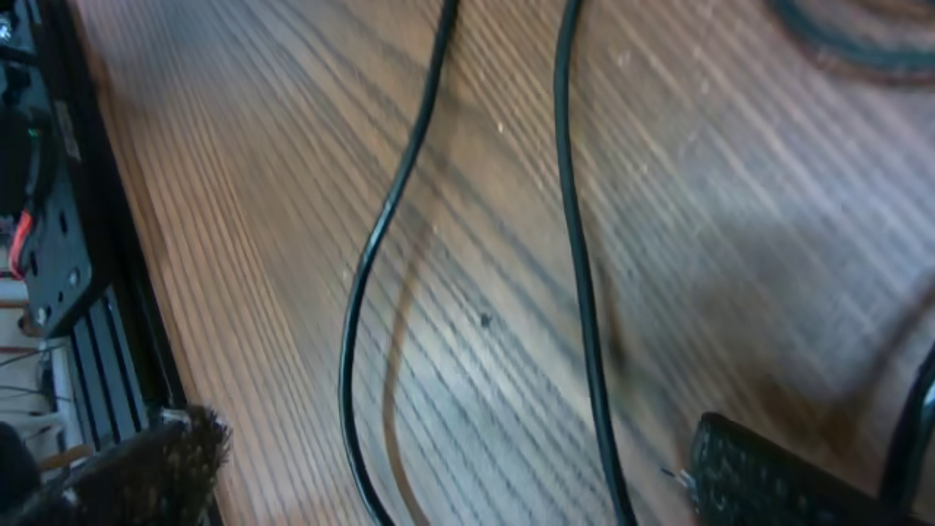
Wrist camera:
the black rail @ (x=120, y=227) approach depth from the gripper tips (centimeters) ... 18.1
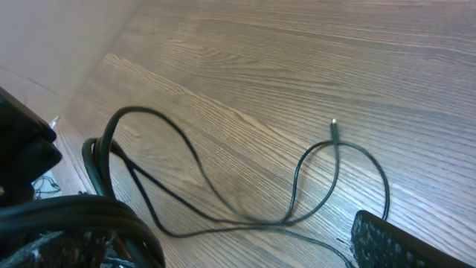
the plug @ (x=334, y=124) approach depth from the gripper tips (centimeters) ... 29.5
